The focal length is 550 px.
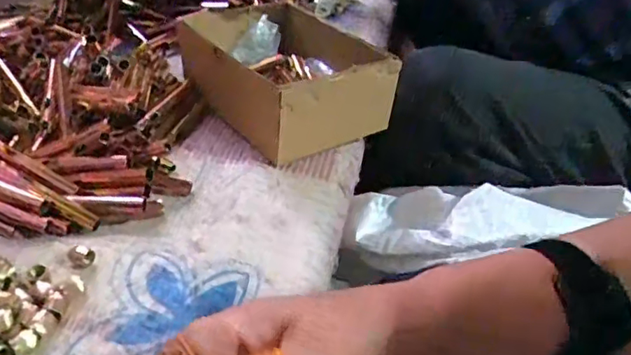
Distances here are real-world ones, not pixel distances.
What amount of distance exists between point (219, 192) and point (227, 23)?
0.205m

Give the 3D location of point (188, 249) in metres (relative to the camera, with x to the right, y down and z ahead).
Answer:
(-0.084, 0.047, 0.361)

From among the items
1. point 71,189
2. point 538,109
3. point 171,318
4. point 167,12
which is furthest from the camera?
point 167,12

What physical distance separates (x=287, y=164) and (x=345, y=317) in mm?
240

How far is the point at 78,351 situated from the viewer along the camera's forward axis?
29.6cm

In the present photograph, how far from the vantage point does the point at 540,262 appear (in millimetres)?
278

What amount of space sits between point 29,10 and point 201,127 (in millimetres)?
361

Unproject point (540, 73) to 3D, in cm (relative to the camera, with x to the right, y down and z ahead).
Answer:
(22.7, -10.6, 57.2)

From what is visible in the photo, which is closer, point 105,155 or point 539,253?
point 539,253

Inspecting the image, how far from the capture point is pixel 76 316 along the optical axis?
313 mm

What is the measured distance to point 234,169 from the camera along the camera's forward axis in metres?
0.453

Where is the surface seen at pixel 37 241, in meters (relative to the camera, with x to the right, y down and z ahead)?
(-0.188, 0.044, 0.365)

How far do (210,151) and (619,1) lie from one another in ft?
1.478

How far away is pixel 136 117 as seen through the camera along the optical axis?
0.463 m

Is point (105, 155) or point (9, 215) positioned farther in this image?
point (105, 155)

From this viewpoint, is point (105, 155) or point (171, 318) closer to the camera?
point (171, 318)

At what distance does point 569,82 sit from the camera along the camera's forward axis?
576 mm

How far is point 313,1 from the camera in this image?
2.599 ft

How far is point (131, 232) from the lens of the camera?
0.384 meters

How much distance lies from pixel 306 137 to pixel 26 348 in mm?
261

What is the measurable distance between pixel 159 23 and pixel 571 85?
18.61 inches

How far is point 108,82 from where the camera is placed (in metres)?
0.495

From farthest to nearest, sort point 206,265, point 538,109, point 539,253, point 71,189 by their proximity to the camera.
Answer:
point 538,109, point 71,189, point 206,265, point 539,253
